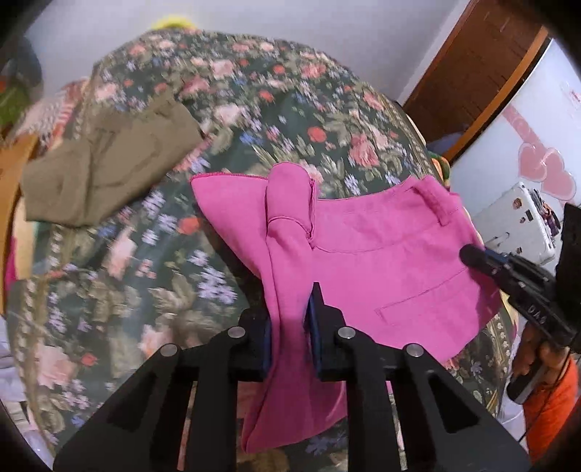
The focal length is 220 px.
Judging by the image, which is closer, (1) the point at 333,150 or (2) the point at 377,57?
(1) the point at 333,150

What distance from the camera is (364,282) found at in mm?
150

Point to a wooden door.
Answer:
(483, 73)

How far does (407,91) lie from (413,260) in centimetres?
239.6

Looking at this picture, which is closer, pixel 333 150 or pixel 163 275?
pixel 163 275

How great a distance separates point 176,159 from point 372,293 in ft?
0.783

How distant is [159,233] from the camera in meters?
0.155

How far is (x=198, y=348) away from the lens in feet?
0.232

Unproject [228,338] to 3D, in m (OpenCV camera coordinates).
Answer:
(-0.023, 0.038, 0.073)

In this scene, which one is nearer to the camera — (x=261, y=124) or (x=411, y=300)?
(x=411, y=300)

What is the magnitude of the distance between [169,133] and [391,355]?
32.0cm

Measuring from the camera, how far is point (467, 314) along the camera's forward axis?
0.139 meters

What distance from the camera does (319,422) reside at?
0.272 ft

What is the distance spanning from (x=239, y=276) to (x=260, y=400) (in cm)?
8.7

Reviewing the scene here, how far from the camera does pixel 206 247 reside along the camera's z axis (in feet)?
0.519

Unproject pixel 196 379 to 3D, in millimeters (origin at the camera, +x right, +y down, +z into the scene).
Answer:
(-34, 52, 62)

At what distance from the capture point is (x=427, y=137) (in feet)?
5.536

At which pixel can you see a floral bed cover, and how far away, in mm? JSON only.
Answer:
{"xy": [145, 272], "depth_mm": 139}

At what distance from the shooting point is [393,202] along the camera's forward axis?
19.6cm
